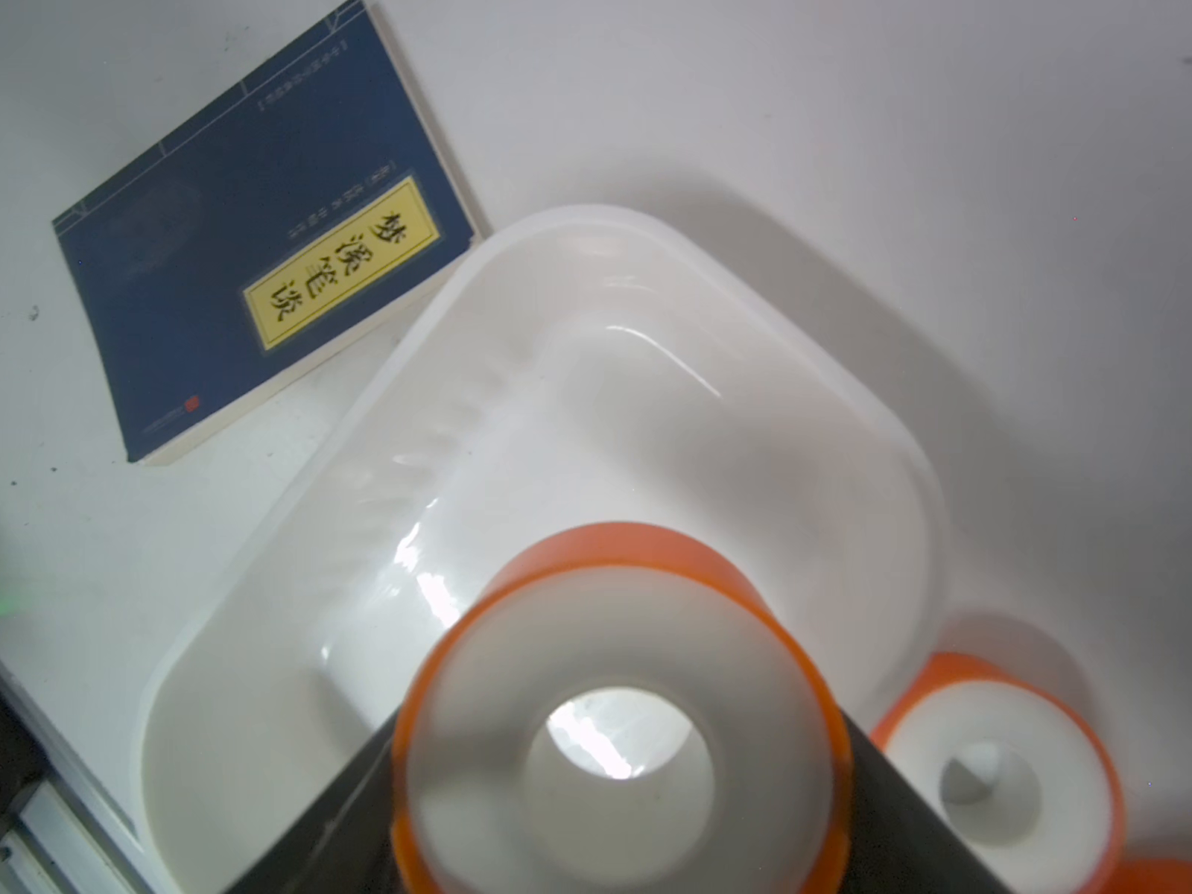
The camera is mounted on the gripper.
the yellow label at [343, 264] width (real) (inches) ... 1
the yellow label at [343, 264] max extent (inches) ... 4
depth reading for the yellow label at [343, 264] (inches) ... 9
